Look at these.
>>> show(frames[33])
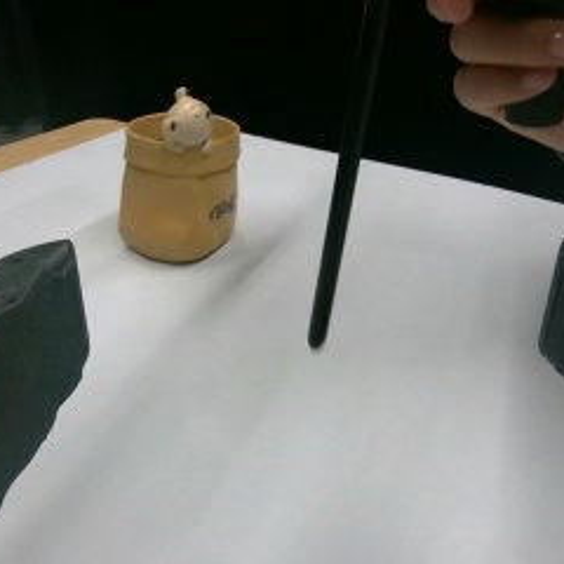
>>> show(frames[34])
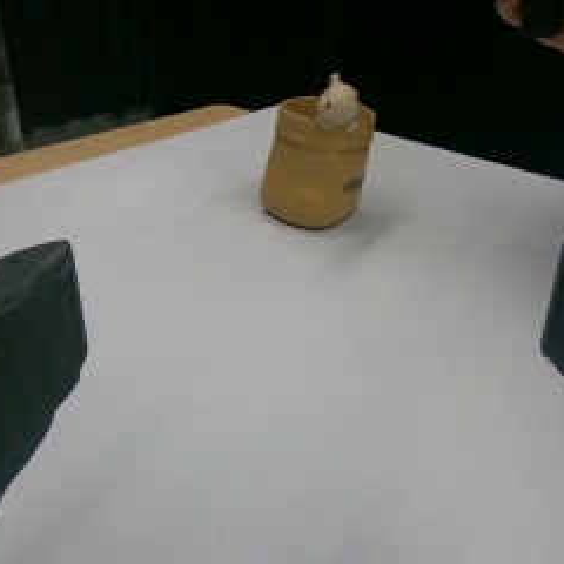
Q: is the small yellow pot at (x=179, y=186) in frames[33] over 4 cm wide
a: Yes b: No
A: a
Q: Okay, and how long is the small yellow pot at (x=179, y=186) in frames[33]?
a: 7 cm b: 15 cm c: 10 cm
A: c
